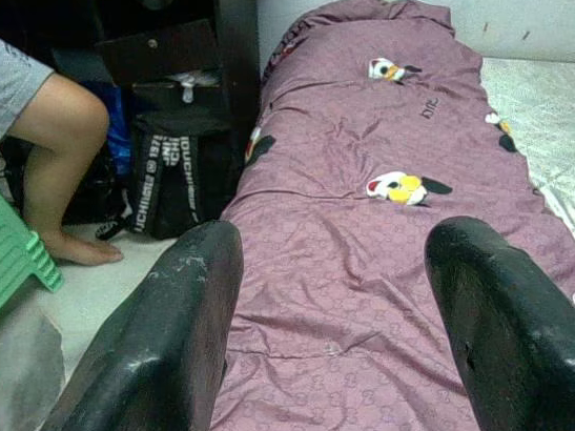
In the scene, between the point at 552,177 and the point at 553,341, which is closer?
the point at 553,341

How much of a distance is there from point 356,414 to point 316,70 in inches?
32.10

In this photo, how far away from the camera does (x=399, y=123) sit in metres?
0.86

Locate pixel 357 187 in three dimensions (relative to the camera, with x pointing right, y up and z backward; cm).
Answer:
(11.8, 4.7, -70.9)

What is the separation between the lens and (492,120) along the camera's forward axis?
830 mm

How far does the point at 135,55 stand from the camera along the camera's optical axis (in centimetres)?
105.5

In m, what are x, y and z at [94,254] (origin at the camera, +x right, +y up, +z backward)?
(-0.508, -0.104, -1.149)

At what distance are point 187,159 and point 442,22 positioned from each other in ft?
2.59

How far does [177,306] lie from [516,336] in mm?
50

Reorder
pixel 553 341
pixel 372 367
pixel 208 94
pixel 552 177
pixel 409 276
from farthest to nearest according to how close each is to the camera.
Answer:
pixel 208 94 → pixel 552 177 → pixel 409 276 → pixel 372 367 → pixel 553 341

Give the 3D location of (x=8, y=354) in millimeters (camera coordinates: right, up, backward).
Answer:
(-615, -308, -975)

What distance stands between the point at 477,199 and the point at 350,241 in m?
0.24

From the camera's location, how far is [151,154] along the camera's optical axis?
1081mm

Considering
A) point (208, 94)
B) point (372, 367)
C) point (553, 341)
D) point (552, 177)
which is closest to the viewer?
point (553, 341)

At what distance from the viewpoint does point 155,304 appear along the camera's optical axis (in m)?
0.06

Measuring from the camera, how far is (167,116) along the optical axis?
109.9cm

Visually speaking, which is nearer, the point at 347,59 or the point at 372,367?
the point at 372,367

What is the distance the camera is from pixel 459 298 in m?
0.08

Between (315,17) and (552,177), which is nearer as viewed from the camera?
(552,177)

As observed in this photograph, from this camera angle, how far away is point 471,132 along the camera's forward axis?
814 mm

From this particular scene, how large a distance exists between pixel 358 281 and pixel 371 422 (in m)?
0.18

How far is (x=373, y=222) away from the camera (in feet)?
2.05

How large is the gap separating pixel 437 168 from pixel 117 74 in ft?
2.71
